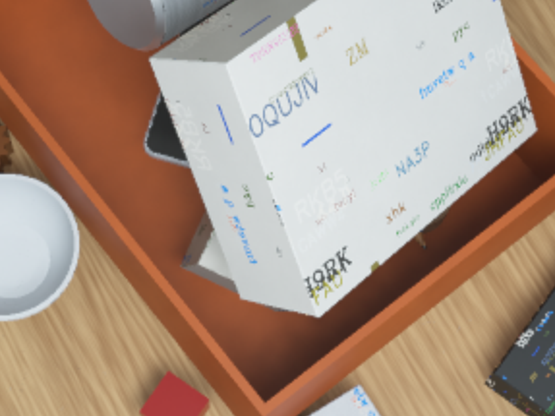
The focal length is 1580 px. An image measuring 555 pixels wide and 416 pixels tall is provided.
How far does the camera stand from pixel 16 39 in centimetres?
107.5

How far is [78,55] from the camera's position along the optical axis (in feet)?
3.521

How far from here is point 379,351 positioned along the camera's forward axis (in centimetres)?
102.7

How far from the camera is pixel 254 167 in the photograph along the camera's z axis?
82.2cm

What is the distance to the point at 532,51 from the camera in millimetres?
1088

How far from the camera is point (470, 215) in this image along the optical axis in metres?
1.051

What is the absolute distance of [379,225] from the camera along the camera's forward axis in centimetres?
88.3

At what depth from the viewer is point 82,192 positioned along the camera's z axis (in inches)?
36.82
